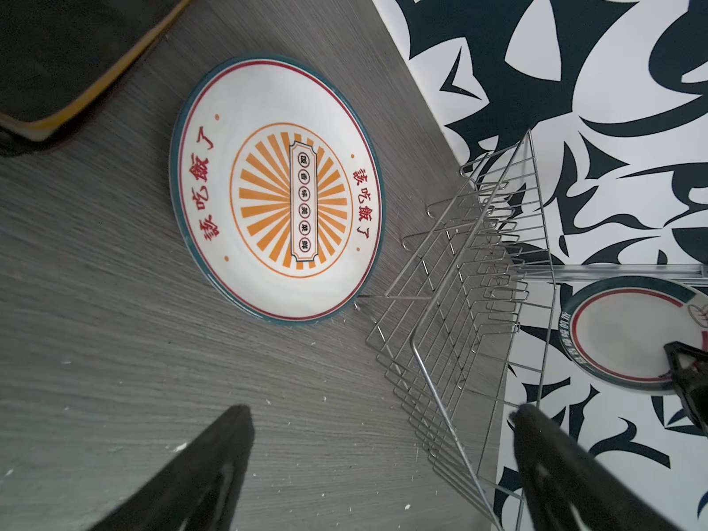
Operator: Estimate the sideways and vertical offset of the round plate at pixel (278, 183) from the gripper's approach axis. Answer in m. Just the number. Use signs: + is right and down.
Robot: [-0.081, -0.026]
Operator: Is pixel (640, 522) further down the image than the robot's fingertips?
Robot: yes
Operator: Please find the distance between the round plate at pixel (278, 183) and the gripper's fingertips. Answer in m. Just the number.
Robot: 0.205
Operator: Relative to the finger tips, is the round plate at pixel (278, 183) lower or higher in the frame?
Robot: higher
